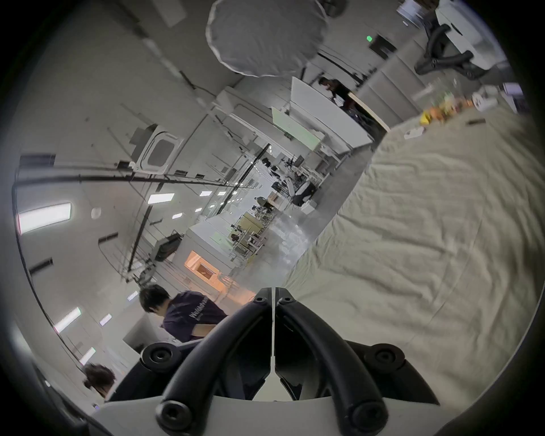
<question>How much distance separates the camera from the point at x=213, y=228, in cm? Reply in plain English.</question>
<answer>The z-distance from the camera to the point at x=213, y=228 is 746.8 centimeters.</answer>
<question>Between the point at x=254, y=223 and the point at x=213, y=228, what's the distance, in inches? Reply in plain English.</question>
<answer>The real-world distance between the point at x=254, y=223 and the point at x=213, y=228 is approximately 83.6 inches.</answer>
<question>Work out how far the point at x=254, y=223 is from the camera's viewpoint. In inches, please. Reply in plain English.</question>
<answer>The distance between the lens and the point at x=254, y=223 is 275.8 inches.</answer>
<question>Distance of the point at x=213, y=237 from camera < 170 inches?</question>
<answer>nope</answer>
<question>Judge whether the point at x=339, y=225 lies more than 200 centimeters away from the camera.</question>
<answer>nope</answer>
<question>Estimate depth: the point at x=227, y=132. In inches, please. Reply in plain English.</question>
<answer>From the lens, the point at x=227, y=132 is about 251.5 inches away.</answer>
